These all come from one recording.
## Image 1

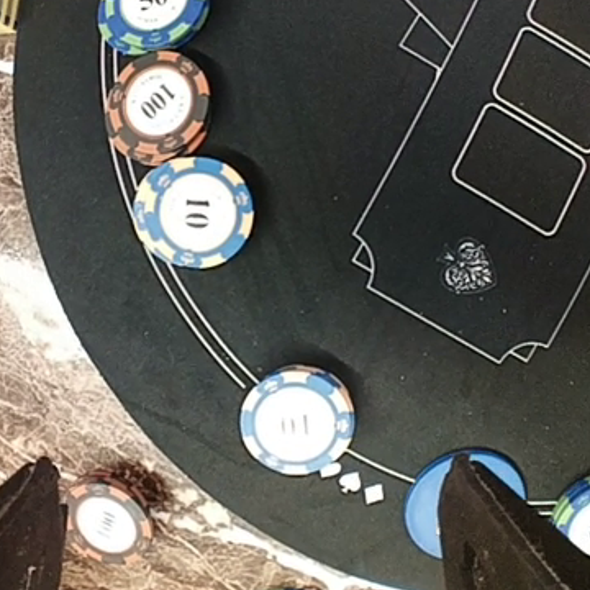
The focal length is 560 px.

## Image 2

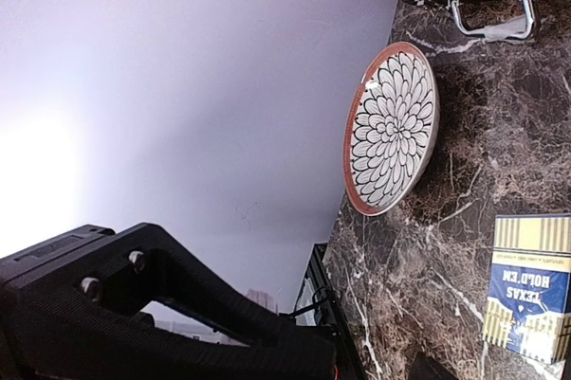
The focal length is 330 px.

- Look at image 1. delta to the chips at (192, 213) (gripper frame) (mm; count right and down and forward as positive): -22, -1, 118
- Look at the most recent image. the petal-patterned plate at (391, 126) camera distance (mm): 382
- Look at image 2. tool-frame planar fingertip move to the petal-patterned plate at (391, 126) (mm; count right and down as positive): 118, -20
